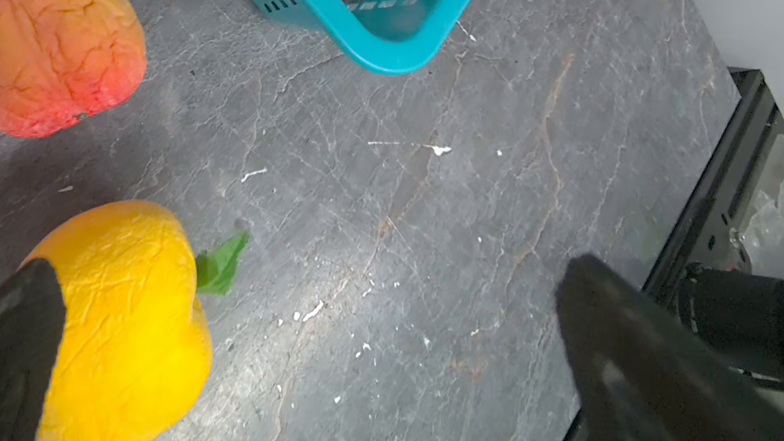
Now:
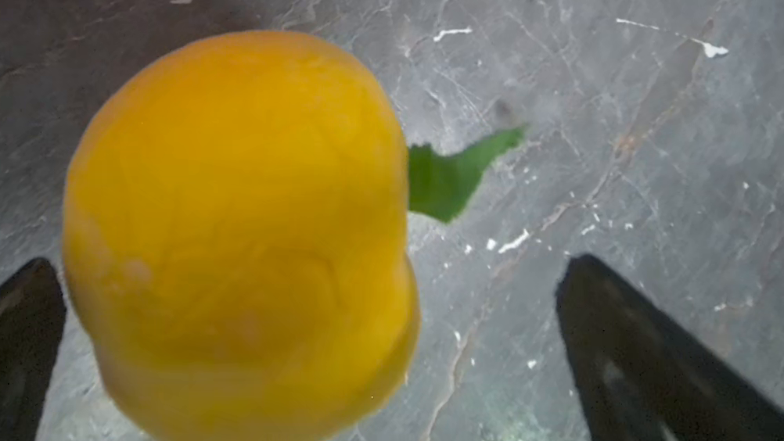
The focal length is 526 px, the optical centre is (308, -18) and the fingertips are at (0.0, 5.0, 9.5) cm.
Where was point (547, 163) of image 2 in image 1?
[331, 250]
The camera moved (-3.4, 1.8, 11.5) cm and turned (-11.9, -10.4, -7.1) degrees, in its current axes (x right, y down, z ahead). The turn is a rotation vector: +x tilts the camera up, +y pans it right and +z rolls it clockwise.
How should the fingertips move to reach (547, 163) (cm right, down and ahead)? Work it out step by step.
Same point in image 1: (331, 250)
Lens distortion: small
With the camera's turn undone = (331, 250) rotated by (11.9, 10.4, 7.1) degrees = (398, 134)
Disparity in x = 398 - 547 = -149 px
Pixels from centre = 398 - 308 = 90 px
Depth = (focal length * move right - pixels from centre * move ahead) / disparity = (526 * (-3.4) - 90 * 11.5) / (-149) = (-1788.4 - 1035) / (-149) = -2823.4 / (-149) = 18.9 cm
Right of the camera ~ 8.6 cm
Down from the camera ~ 6.1 cm
From the fingertips = (right, down, depth) - fingertips = (8.6, 6.1, 18.9) - (0.0, 5.0, 9.5) = (8.6, 1.1, 9.4) cm
Between the fingers? no
